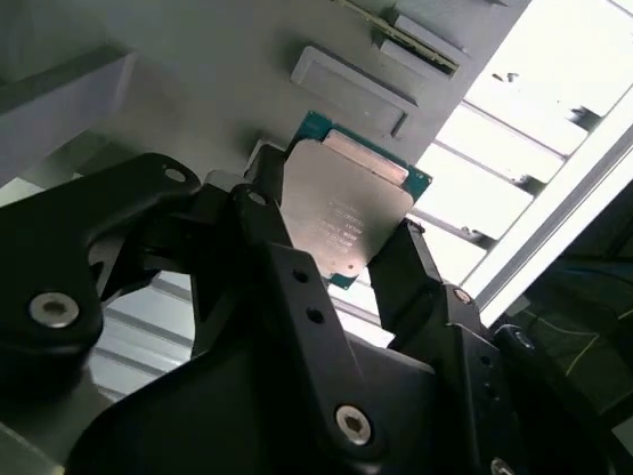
I want to know how far the cpu near (x=348, y=200) is from the camera.
Answer: The depth is 5.6 inches.
Find the distance between point (x=314, y=125) and the camera.
Answer: It's about 5.2 inches away.
Let me check the distance from the grey plastic tray near (x=172, y=22) to the cpu near (x=348, y=200).
Answer: Around 4.8 inches, point to point.
